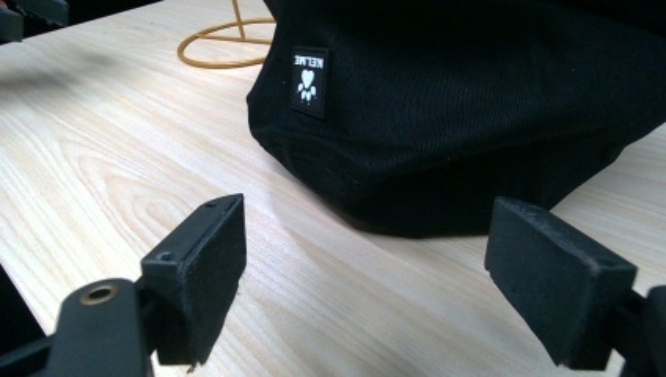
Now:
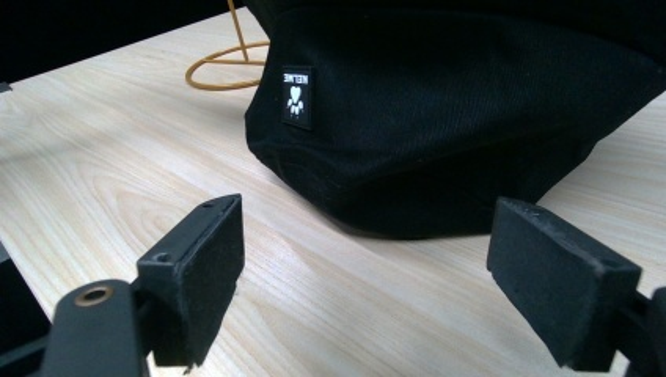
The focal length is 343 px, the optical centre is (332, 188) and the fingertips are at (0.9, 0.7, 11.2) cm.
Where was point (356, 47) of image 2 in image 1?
[379, 30]
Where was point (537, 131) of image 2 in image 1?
[577, 133]
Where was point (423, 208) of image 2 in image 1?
[439, 206]
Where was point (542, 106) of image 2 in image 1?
[586, 106]
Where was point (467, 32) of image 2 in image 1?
[507, 21]
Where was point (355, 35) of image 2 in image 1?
[379, 17]
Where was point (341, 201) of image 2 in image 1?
[357, 198]
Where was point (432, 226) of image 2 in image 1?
[446, 225]
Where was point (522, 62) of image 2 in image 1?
[568, 55]
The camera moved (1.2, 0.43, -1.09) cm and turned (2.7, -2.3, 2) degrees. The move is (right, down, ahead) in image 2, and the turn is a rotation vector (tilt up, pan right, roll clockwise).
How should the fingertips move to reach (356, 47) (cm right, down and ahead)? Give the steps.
In image 1: (379, 30)
Lens distortion: small
With the camera's turn undone = (379, 30) rotated by (-2.7, 2.3, -2) degrees = (387, 47)
Shift in x = 387 - 356 = 31 px
Pixels from centre = 387 - 332 = 55 px
Depth = (focal length * move right - pixels from centre * move ahead) / shift = (343 * 1.2 - 55 * (-1.09)) / 31 = (411.6 - (-59.95)) / 31 = 471.55 / 31 = 15.2 cm
Right of the camera = (x - centre x) * depth / focal length = (356 - 332) * 15.2 / 343 = 1.1 cm
Down from the camera = (y - centre y) * depth / focal length = (47 - 188) * 15.2 / 343 = -6.2 cm
Offset = (right, down, depth) - fingertips = (1.1, -6.2, 15.2) - (0.9, 0.7, 11.2) = (0.2, -6.9, 4.0) cm
Between the fingers? no
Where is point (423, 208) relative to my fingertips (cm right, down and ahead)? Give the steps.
In image 1: (439, 206)
Lens distortion: small
With the camera's turn undone = (439, 206) rotated by (-2.7, 2.3, -2) degrees = (456, 219)
Shift in x = 456 - 423 = 33 px
Pixels from centre = 456 - 332 = 124 px
Depth = (focal length * move right - pixels from centre * move ahead) / shift = (343 * 1.2 - 124 * (-1.09)) / 33 = (411.6 - (-135.16)) / 33 = 546.76 / 33 = 16.6 cm
Right of the camera = (x - centre x) * depth / focal length = (423 - 332) * 16.6 / 343 = 4.4 cm
Down from the camera = (y - centre y) * depth / focal length = (208 - 188) * 16.6 / 343 = 1.0 cm
Offset = (right, down, depth) - fingertips = (4.4, 1.0, 16.6) - (0.9, 0.7, 11.2) = (3.5, 0.3, 5.4) cm
Between the fingers? no
